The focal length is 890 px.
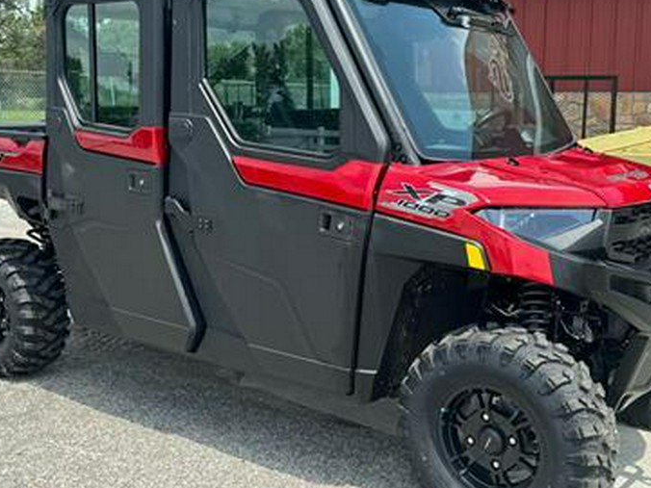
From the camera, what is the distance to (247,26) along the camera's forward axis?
12.7 feet

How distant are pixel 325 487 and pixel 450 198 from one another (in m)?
1.40

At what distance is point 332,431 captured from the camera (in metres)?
4.44

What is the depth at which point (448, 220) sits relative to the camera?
330 cm

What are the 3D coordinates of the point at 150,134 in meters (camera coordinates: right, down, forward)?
(-0.82, -0.51, 4.13)

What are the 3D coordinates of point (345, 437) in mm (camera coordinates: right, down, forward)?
(97, 954, 4374)

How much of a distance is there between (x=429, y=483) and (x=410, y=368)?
455mm

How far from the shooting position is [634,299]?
10.4ft

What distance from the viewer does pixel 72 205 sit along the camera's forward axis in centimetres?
460

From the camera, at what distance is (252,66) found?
3872 millimetres

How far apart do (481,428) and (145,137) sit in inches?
79.7

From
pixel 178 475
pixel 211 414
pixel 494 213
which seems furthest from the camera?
pixel 211 414

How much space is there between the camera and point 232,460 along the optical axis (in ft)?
13.3

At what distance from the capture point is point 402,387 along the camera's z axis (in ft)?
11.7

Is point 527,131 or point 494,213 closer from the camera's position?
point 494,213

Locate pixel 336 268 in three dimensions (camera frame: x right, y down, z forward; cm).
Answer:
(5, 10, 363)

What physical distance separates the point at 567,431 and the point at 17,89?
864 inches

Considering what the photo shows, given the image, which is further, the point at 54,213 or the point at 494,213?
the point at 54,213

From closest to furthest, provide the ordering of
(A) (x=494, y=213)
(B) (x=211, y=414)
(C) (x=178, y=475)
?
(A) (x=494, y=213), (C) (x=178, y=475), (B) (x=211, y=414)

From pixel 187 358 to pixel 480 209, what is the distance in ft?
9.20

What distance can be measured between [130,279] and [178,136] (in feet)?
2.66

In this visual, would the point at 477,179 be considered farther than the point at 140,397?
No

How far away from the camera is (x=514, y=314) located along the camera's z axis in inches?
143
